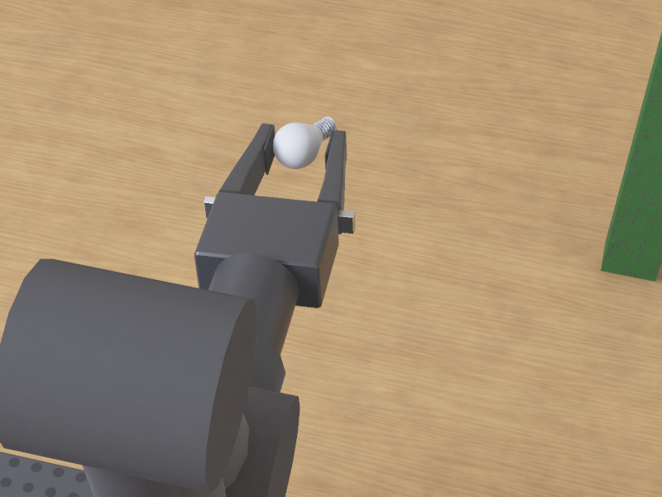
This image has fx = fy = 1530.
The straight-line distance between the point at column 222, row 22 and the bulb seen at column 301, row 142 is 1.4 m.
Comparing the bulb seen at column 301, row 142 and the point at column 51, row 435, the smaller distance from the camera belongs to the point at column 51, row 435.
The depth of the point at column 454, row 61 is 2.4 m.
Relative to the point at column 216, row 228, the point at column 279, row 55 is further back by 1.4 m.
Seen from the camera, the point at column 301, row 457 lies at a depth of 1.9 m.
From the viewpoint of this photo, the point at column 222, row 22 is 2.4 m away.
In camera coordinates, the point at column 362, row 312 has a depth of 2.1 m.
